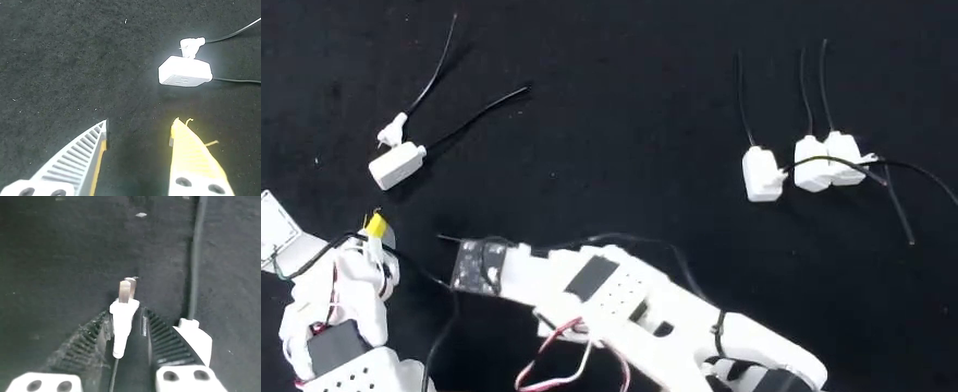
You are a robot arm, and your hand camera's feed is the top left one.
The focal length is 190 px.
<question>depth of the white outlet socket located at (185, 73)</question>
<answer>The white outlet socket located at (185, 73) sits about 18.5 centimeters away.</answer>
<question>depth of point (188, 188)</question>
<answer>Point (188, 188) sits about 7.0 centimeters away.</answer>
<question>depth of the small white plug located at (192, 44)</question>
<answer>The small white plug located at (192, 44) sits about 21.5 centimeters away.</answer>
